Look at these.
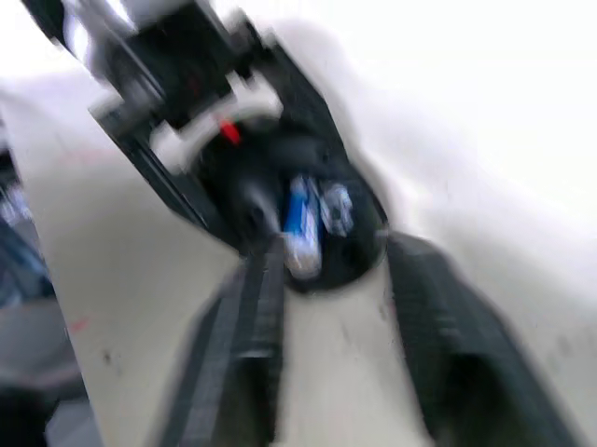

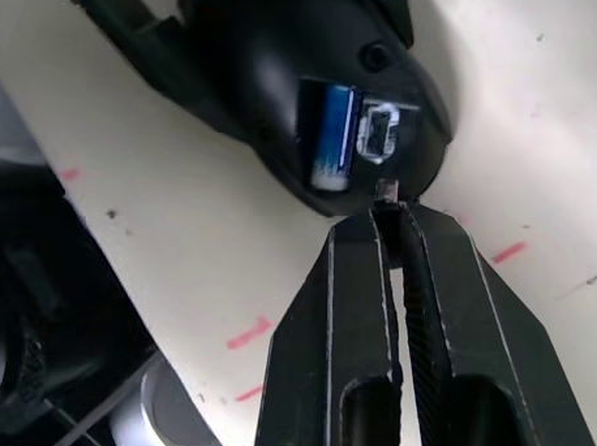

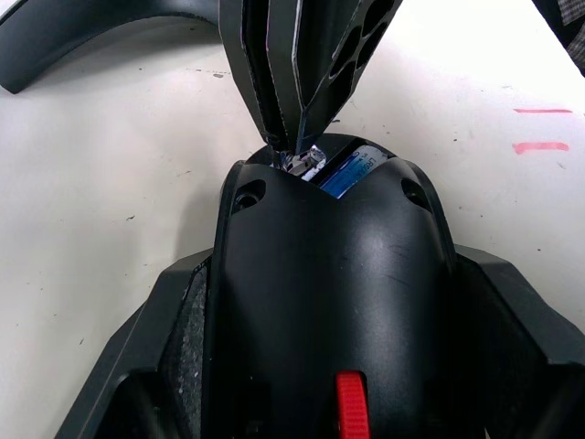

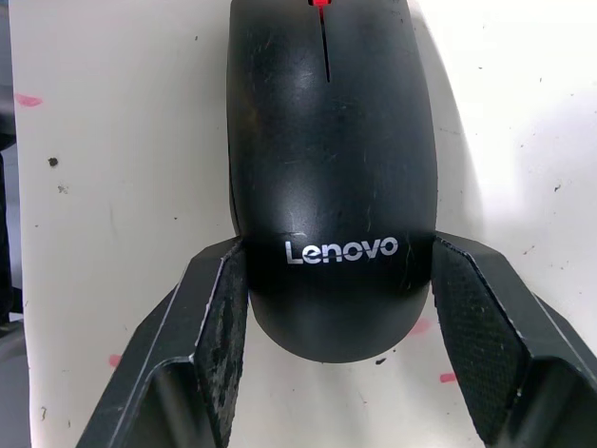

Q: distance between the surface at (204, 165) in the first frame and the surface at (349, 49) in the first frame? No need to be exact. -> 0.12m
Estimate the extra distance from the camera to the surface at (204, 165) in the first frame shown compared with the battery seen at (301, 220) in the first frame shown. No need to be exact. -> 0.03m
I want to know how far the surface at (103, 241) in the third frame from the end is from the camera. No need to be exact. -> 0.22m
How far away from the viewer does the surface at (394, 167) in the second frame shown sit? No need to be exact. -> 0.16m
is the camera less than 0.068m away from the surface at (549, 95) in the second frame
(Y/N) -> N
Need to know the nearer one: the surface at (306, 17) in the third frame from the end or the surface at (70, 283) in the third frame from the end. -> The surface at (306, 17) in the third frame from the end
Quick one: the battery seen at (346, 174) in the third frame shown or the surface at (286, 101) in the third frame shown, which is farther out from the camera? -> The battery seen at (346, 174) in the third frame shown
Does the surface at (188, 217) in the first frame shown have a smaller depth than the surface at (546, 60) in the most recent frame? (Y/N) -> N
